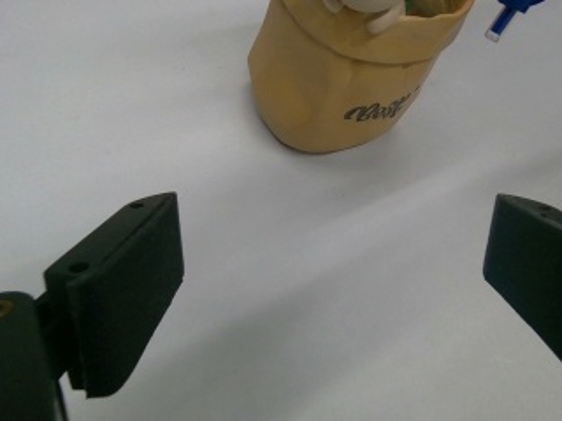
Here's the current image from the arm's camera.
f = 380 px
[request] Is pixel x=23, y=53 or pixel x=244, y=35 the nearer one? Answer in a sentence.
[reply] Of pixel x=23, y=53 and pixel x=244, y=35, the shallower in depth is pixel x=23, y=53.
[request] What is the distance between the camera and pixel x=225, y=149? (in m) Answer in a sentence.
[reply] The distance from the camera to pixel x=225, y=149 comes out to 0.184 metres.
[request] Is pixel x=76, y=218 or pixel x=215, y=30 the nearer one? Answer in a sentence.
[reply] Comparing pixel x=76, y=218 with pixel x=215, y=30, the nearer to the camera is pixel x=76, y=218.
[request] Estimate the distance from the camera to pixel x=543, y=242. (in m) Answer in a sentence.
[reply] Pixel x=543, y=242 has a depth from the camera of 0.079 metres.
